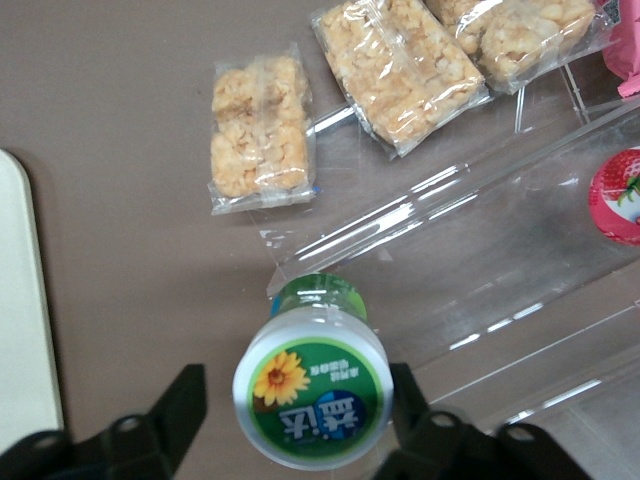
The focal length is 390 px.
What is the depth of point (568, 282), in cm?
29.5
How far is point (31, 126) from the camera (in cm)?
29.0
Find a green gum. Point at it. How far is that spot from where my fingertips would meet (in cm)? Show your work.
Where the fingertips would meet: pixel (300, 373), depth ≈ 15.5 cm
Green gum: pixel (313, 386), depth ≈ 13.2 cm
Forward = object depth - fingertip depth = 13.2 - 15.5 = -2.3 cm
Right of the fingertips ≈ 0.6 cm
Down from the fingertips ≈ -0.3 cm
Straight-line distance = sqrt(forward^2 + right^2 + down^2) = sqrt((-2.3)^2 + 0.6^2 + (-0.3)^2) = 2.4 cm
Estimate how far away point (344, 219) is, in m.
0.293
